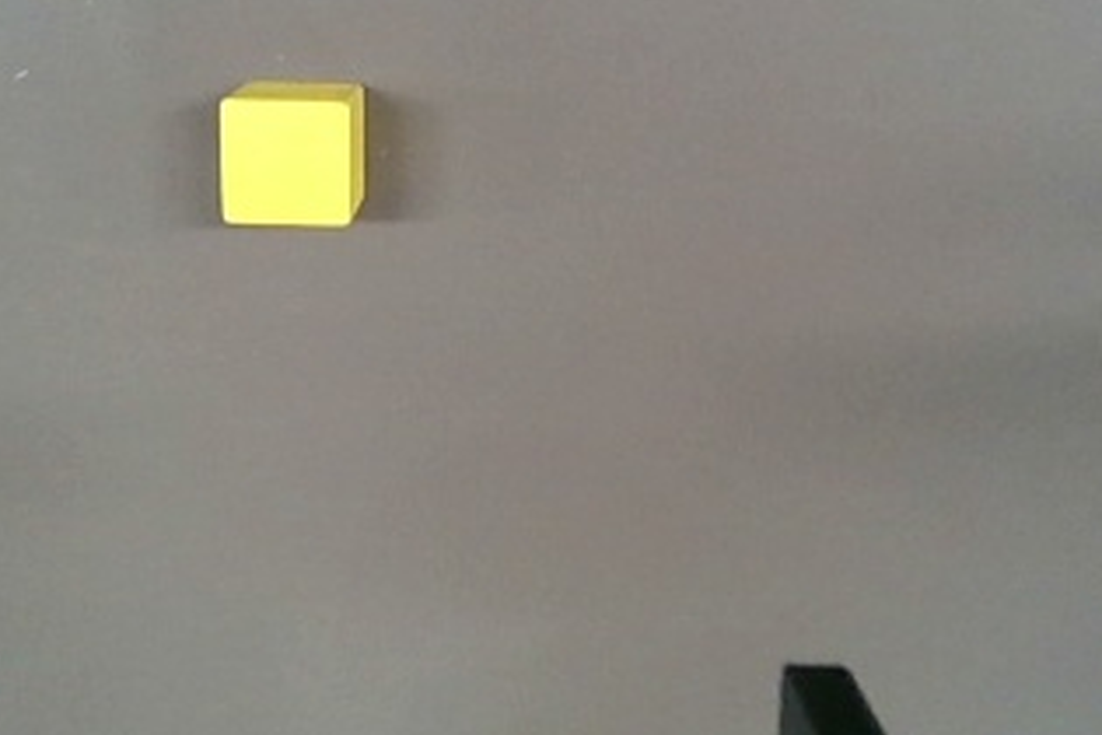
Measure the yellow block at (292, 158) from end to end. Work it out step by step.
Actual size ≈ 5.5 cm
Edges: (292, 82), (292, 225)
Apparent size = 225 - 82 = 143 px
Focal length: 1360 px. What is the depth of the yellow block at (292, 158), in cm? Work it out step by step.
Depth = focal length × actual size / apparent size = 1360 × 5.5 / 143 = 52.3 cm
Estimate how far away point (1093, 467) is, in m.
0.583
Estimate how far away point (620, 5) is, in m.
0.545
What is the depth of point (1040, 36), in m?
0.541
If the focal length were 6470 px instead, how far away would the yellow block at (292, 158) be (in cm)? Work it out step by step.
Depth = focal length × actual size / apparent size = 6470 × 5.5 / 143 = 248.8 cm
